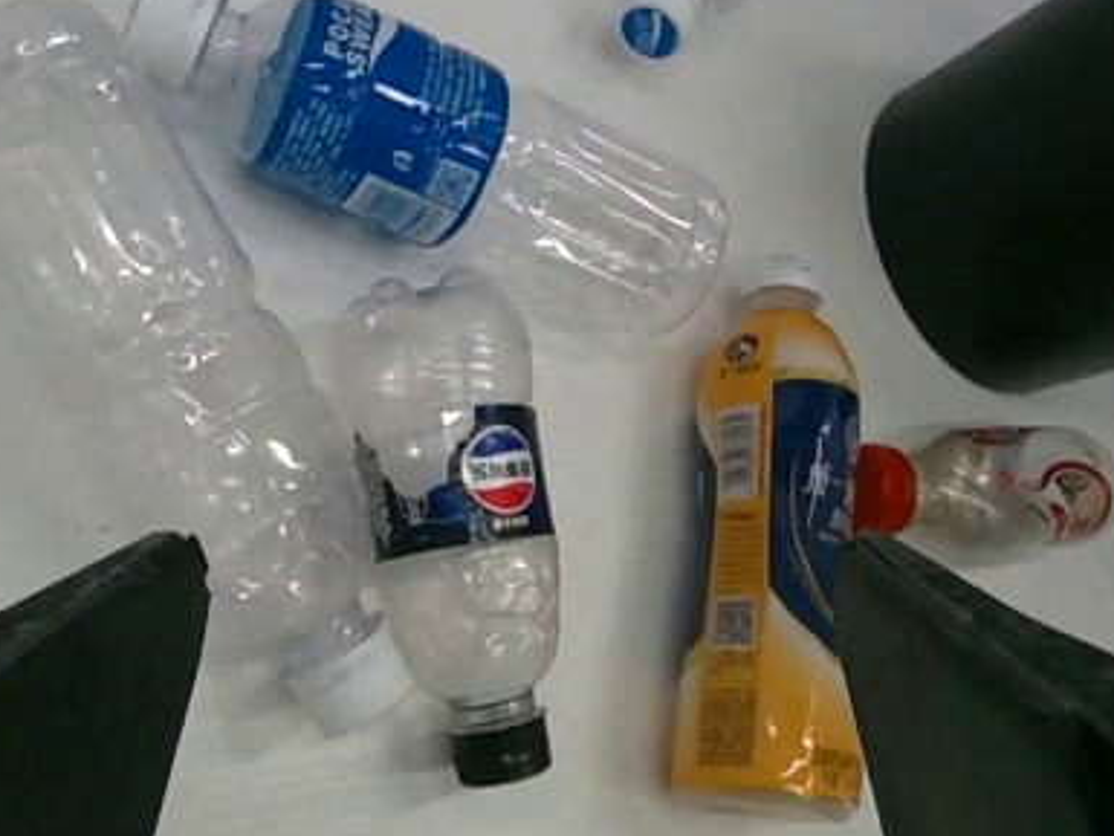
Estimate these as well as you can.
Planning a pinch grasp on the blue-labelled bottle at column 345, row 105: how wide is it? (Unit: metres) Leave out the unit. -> 0.062
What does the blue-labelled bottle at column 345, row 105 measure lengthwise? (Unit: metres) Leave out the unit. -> 0.205
